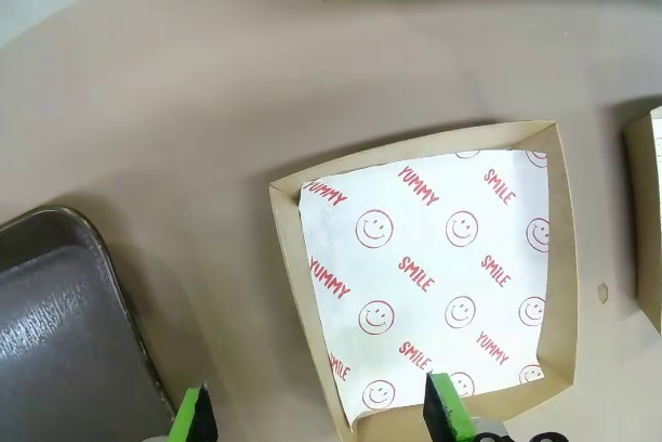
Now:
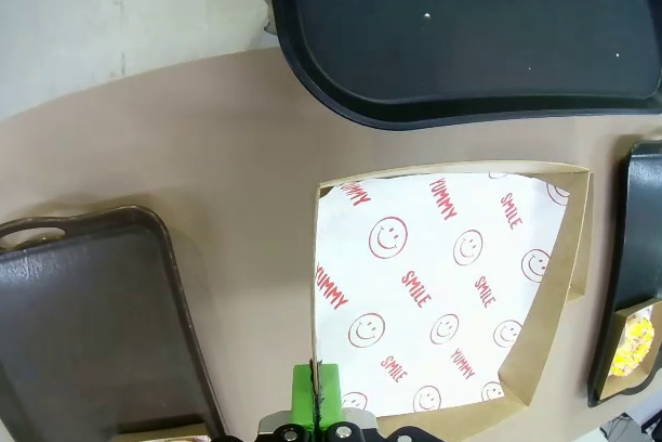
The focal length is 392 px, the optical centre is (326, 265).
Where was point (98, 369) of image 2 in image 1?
out of view
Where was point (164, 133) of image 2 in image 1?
[102, 82]
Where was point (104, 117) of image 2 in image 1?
[17, 80]
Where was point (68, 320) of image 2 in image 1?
[5, 406]
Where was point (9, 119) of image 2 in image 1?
out of view
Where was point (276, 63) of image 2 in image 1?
out of view
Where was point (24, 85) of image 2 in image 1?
out of view
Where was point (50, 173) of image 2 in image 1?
out of view
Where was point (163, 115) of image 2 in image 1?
[100, 54]
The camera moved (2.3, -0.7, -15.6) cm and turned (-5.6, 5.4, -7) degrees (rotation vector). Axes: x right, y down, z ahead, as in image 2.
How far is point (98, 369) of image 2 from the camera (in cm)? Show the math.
In image 1: out of view, so can't triangulate
Depth ≈ 33.8 cm
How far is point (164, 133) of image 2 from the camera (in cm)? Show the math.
In image 1: (102, 82)
Lens distortion: too large to triangulate
Depth ≈ 28.8 cm
